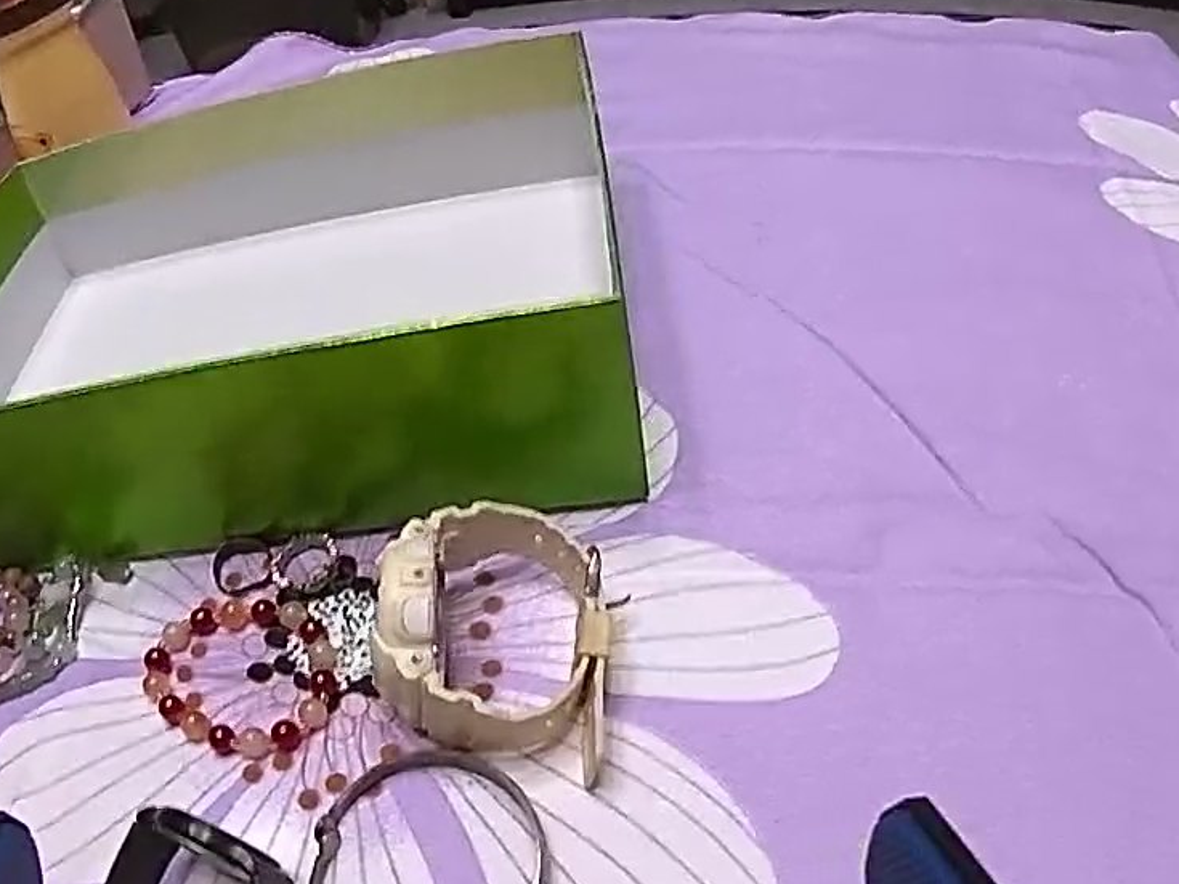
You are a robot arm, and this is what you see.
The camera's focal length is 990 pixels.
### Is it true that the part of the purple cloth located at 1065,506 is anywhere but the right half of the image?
no

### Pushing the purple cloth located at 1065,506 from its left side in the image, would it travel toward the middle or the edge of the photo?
the edge

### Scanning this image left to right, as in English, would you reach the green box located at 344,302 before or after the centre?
before

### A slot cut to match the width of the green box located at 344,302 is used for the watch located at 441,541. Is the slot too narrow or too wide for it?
too wide

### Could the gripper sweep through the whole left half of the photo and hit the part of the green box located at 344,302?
yes

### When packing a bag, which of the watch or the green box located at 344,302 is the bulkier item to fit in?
the green box

